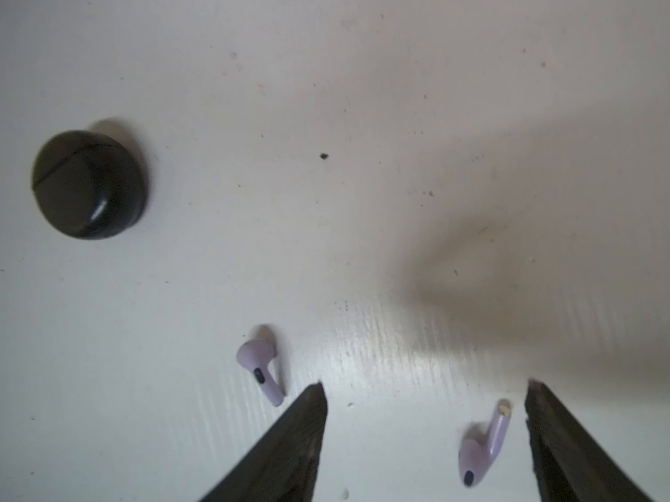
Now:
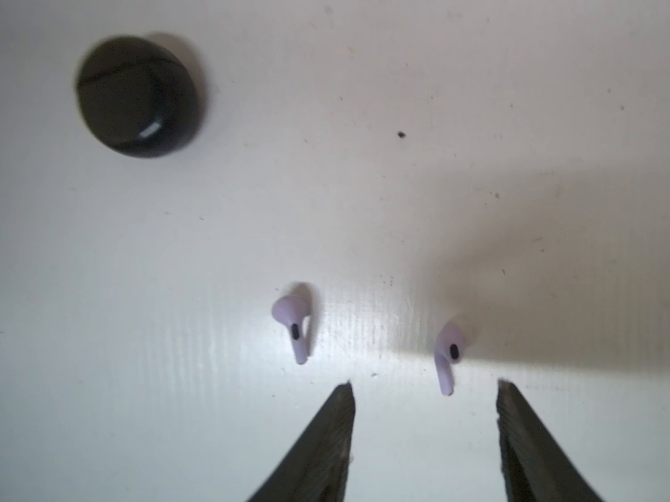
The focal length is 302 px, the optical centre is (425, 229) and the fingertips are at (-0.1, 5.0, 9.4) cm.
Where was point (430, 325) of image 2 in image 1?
[394, 343]
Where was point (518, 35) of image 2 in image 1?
[416, 23]
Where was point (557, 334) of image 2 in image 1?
[528, 328]
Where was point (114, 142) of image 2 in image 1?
[74, 231]
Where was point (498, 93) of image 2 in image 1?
[408, 87]
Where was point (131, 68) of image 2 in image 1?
[69, 160]
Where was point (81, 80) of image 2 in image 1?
[35, 181]
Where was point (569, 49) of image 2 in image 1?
[473, 19]
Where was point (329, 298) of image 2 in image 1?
[292, 335]
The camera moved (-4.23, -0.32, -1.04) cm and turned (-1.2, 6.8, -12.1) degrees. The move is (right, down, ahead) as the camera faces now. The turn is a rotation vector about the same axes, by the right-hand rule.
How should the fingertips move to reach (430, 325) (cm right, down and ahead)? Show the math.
In image 1: (394, 343)
Lens distortion: small
Without the rotation = (394, 343) rotated by (1.2, -6.8, 12.1) degrees = (335, 326)
Shift in x = 335 − 430 = -95 px
Pixels from centre = 335 − 425 = -90 px
Depth = (focal length × move right − pixels from centre × move ahead) / shift = (302 × (-4.23) − (-90) × (-1.04)) / (-95) = (-1277.46 − 93.6) / (-95) = -1371.06 / (-95) = 14.4 cm
Right of the camera ≈ 0.3 cm
Down from the camera ≈ 4.3 cm
From the fingertips = (right, down, depth) − fingertips = (0.3, 4.3, 14.4) − (-0.1, 5.0, 9.4) = (0.4, -0.7, 5.0) cm
Between the fingers? no
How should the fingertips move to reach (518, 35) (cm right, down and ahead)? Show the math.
In image 1: (416, 23)
Lens distortion: small
Without the rotation = (416, 23) rotated by (1.2, -6.8, 12.1) degrees = (425, 12)
Shift in x = 425 − 518 = -93 px
Pixels from centre = 425 − 425 = 0 px
Depth = (focal length × move right − pixels from centre × move ahead) / shift = (302 × (-4.23) − 0 × (-1.04)) / (-93) = (-1277.46 − 0) / (-93) = -1277.46 / (-93) = 13.7 cm
Right of the camera ≈ 4.2 cm
Down from the camera ≈ -8.2 cm
From the fingertips = (right, down, depth) − fingertips = (4.2, -8.2, 13.7) − (-0.1, 5.0, 9.4) = (4.3, -13.2, 4.3) cm
Between the fingers? no
